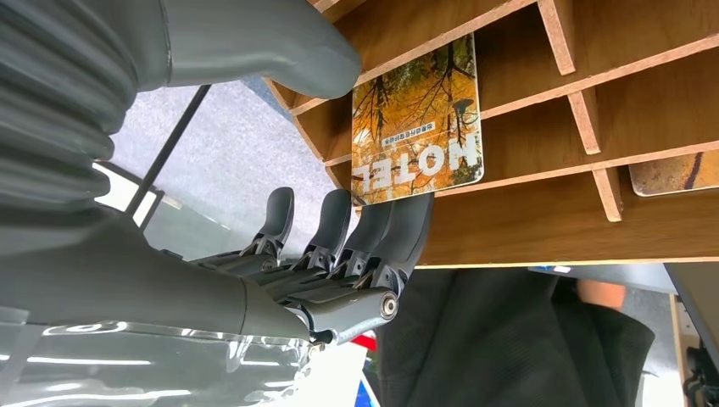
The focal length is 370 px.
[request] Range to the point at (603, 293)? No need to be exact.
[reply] Estimated at 66 cm.
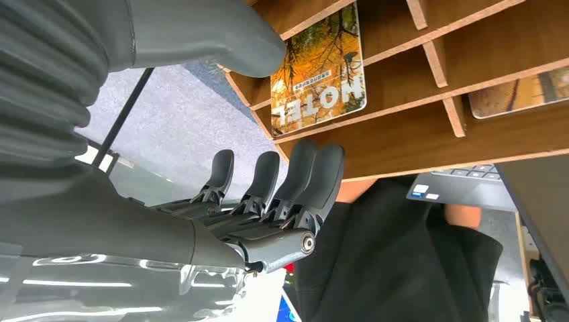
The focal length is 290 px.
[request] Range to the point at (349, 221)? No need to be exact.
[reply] Estimated at 69 cm.
